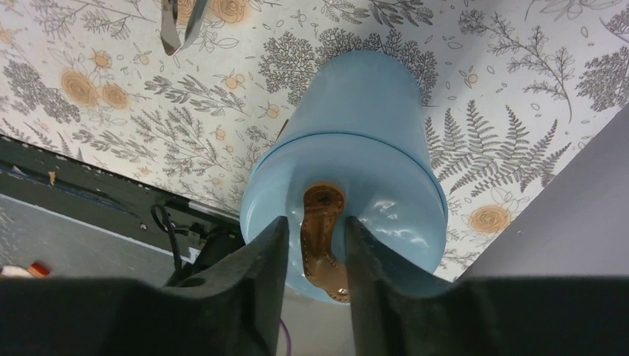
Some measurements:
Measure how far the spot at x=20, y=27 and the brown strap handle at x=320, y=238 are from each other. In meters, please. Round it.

Around 0.38 m.

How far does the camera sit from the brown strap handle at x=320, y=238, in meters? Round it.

Around 0.14 m.

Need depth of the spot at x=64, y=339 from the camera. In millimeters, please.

Around 30 mm.

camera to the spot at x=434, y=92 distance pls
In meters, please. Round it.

Around 0.27 m.

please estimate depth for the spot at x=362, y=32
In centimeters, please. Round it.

Around 26 cm.

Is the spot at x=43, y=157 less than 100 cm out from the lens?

Yes.

